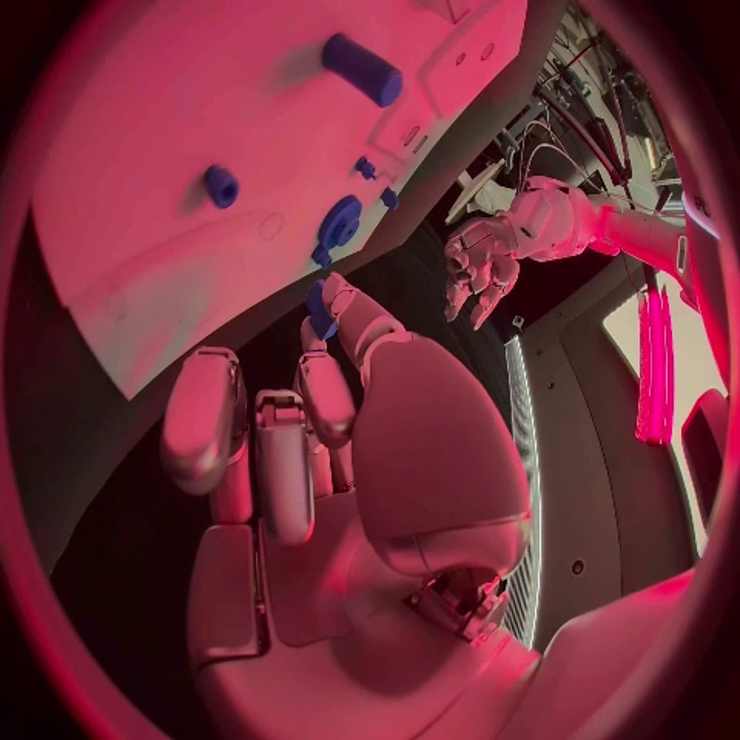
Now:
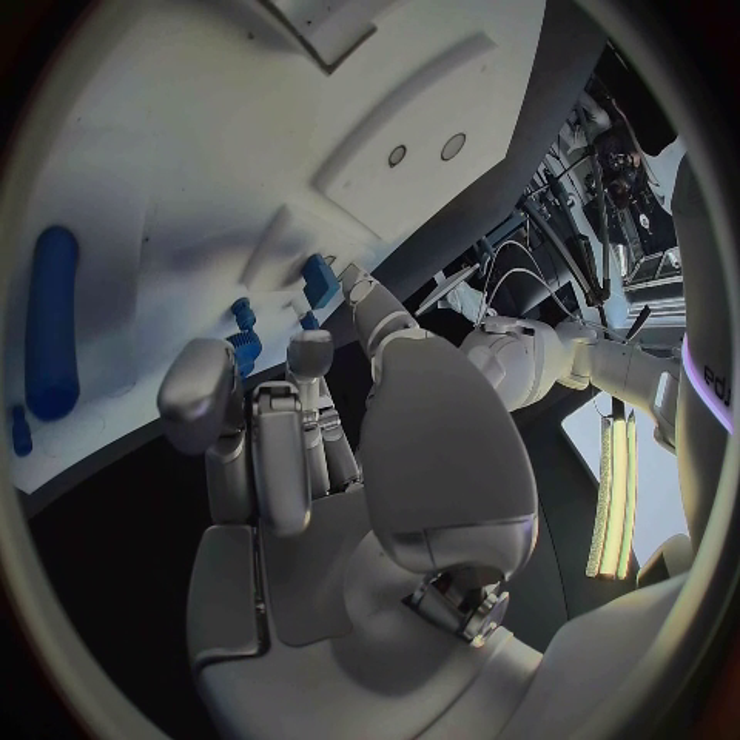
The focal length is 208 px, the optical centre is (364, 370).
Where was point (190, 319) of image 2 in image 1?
[335, 163]
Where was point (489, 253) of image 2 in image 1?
[513, 146]
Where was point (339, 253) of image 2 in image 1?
[421, 126]
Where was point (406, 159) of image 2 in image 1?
[464, 60]
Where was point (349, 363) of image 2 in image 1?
[389, 277]
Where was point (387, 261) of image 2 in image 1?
[439, 143]
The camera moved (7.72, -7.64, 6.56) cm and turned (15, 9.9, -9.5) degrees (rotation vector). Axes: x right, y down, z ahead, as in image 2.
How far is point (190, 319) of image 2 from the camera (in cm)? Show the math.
In image 1: (335, 163)
Lens distortion: too large to triangulate
Depth by eye ≈ 10.0 cm
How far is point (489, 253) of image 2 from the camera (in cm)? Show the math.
In image 1: (513, 146)
Lens distortion: too large to triangulate
Depth by eye ≈ 106.4 cm
